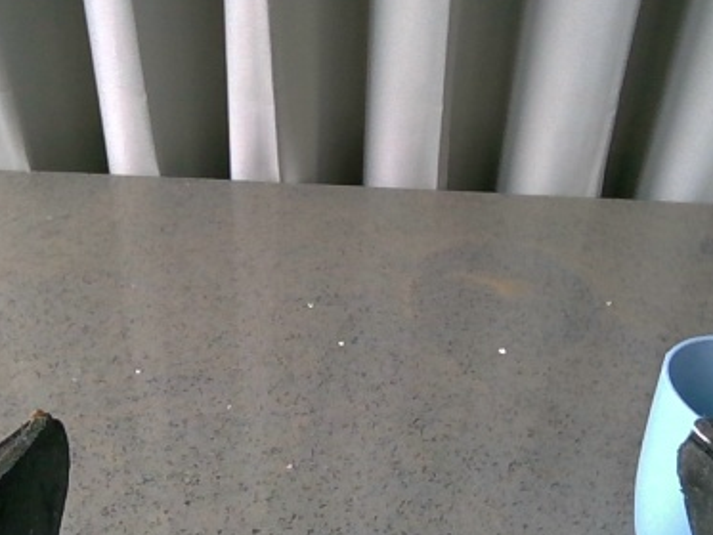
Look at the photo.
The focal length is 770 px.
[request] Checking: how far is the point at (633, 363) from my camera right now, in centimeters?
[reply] about 52.4 cm
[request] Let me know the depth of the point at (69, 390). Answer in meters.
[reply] about 0.467 m
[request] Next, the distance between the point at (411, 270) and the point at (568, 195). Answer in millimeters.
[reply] about 225 mm
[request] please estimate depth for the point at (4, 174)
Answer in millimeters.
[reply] about 738 mm
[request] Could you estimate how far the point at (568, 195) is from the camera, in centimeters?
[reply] about 76.0 cm
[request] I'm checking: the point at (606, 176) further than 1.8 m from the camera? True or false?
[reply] false
